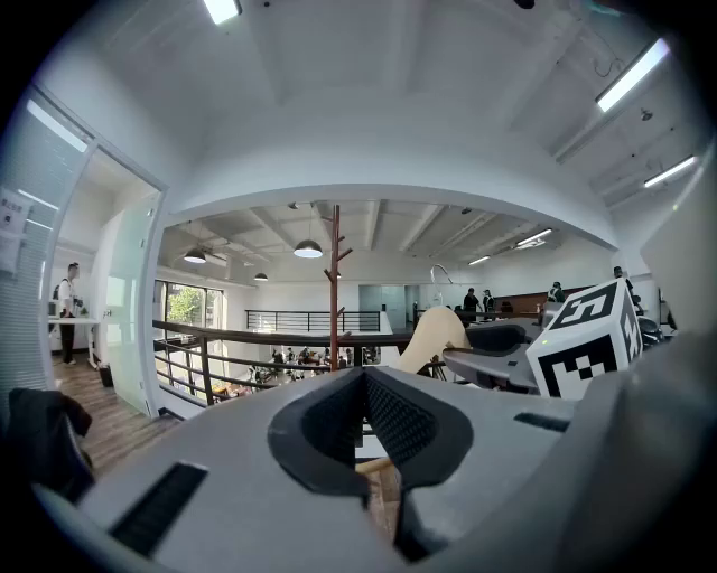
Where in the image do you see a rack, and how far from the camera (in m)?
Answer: (334, 279), 0.86m
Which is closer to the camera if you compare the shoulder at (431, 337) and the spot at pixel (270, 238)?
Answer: the shoulder at (431, 337)
